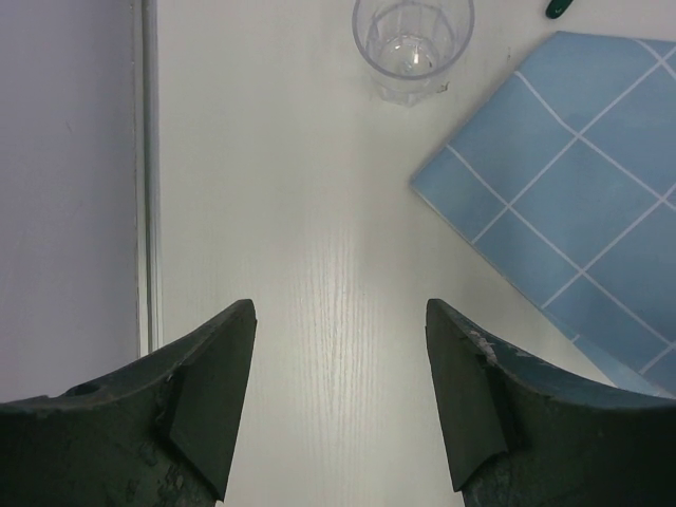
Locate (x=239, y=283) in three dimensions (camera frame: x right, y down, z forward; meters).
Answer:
(-0.100, 0.030, 0.393)

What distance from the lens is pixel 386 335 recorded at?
0.380 meters

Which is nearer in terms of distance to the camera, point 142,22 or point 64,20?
point 64,20

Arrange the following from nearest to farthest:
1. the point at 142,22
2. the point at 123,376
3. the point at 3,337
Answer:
1. the point at 123,376
2. the point at 3,337
3. the point at 142,22

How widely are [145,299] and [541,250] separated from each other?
0.389m

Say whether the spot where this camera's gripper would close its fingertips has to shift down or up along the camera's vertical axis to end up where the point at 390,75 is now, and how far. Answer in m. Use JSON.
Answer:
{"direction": "up", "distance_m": 0.142}

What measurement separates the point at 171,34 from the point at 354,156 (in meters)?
0.213

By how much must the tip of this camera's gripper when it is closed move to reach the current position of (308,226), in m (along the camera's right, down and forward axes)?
(-0.030, -0.043, 0.235)

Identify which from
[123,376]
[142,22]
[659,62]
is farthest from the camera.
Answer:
[142,22]

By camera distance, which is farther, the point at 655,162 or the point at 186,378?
the point at 655,162

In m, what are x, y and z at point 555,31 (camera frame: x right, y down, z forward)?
(0.184, -0.193, 0.355)

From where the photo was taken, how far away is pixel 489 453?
8.5cm

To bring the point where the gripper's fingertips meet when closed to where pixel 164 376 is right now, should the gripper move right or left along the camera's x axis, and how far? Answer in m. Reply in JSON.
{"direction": "left", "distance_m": 0.033}

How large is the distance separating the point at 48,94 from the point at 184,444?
0.367 meters

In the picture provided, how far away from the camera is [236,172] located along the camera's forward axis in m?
0.389

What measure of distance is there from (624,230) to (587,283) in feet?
0.181

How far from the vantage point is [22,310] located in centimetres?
31.4

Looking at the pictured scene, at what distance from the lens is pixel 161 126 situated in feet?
1.296

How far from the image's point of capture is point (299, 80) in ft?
1.245

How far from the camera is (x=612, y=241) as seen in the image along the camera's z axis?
35.6 centimetres

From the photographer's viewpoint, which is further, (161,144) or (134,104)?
(134,104)

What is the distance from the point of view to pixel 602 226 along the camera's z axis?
35.7cm

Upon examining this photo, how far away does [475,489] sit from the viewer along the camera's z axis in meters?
0.094

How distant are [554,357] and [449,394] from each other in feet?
0.985

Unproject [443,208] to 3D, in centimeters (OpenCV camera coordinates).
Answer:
(8.9, -3.9, 37.0)

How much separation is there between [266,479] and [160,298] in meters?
0.205

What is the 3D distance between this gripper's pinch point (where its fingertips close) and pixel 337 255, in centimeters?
23.4
